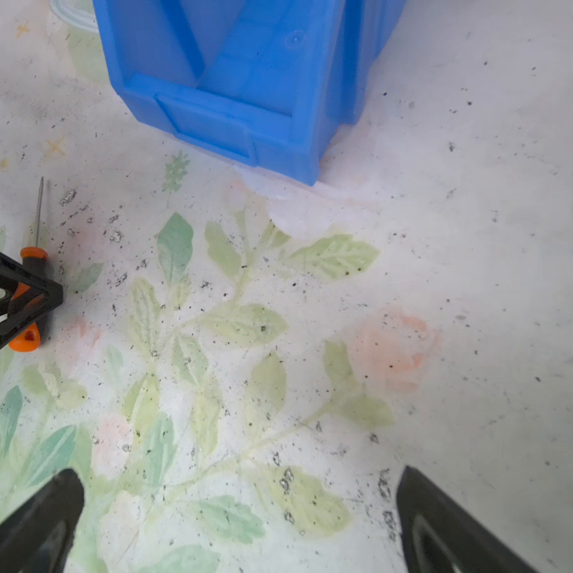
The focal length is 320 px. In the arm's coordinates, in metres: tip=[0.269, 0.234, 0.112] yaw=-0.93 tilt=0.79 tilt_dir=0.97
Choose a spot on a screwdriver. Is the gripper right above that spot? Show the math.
Screwdriver: at (28, 341)
Going straight down, the gripper lands at: (288, 437)
Gap right in the image ≈ -0.197 m
Gap up in the image ≈ 0.059 m
Image right, in the arm's axes = (cos(yaw), sin(yaw)) = (cos(-0.93), sin(-0.93)) = (0.598, -0.802)
Image up, in the arm's axes = (-sin(yaw), cos(yaw)) = (0.802, 0.598)
Move = gap right · image right + gap up · image up = -0.197 · (0.598, -0.802) + 0.059 · (0.802, 0.598) = (-0.070, 0.193) m
Goal = tip + move = (0.269, 0.234) + (-0.070, 0.193) = (0.199, 0.427) m
Distance to move = √((-0.070)² + 0.193²) = 0.205 m
Lined up (within 0.02 m)? 0.205 ≥ 0.02, so no
